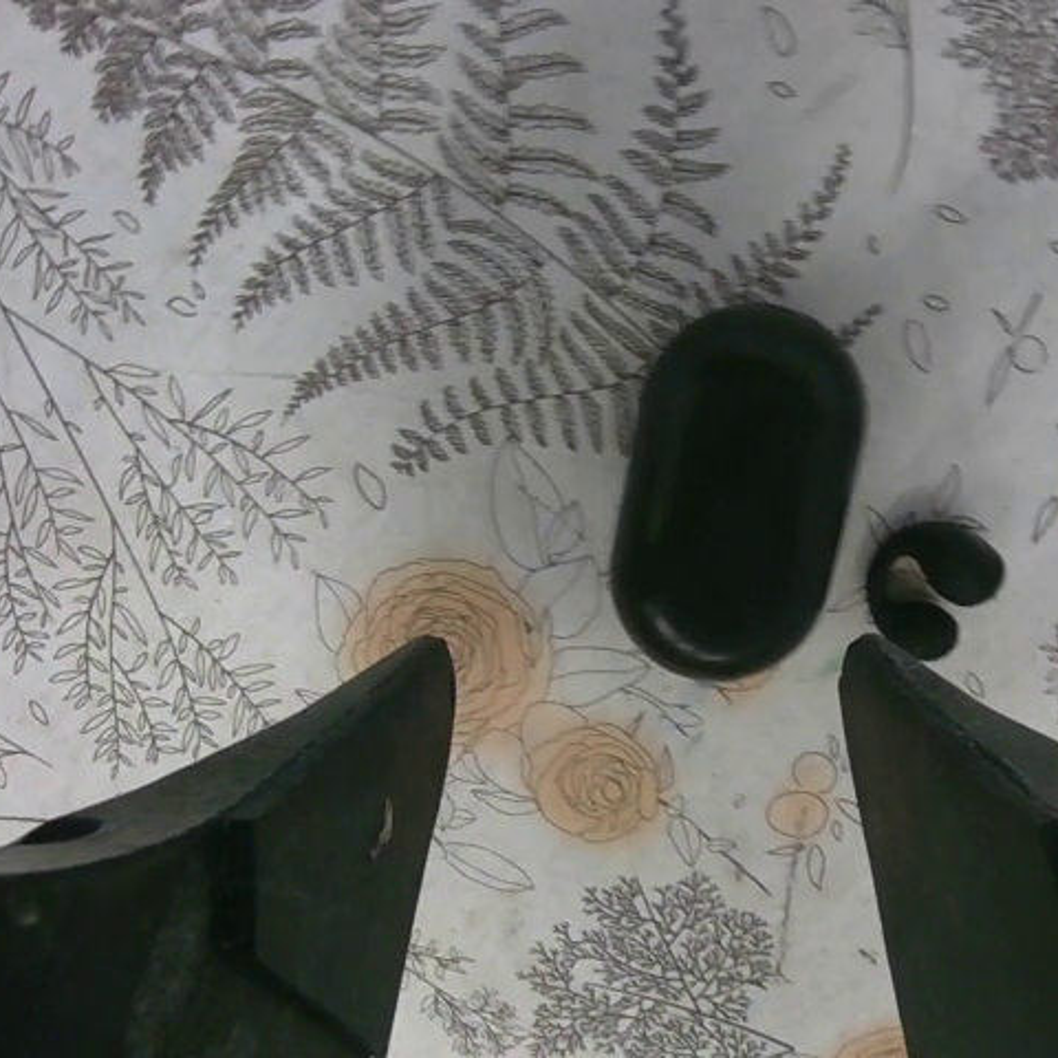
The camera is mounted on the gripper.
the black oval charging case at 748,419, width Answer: 3.9 cm
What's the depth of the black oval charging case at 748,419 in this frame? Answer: 15.9 cm
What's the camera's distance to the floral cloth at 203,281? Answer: 17.1 cm
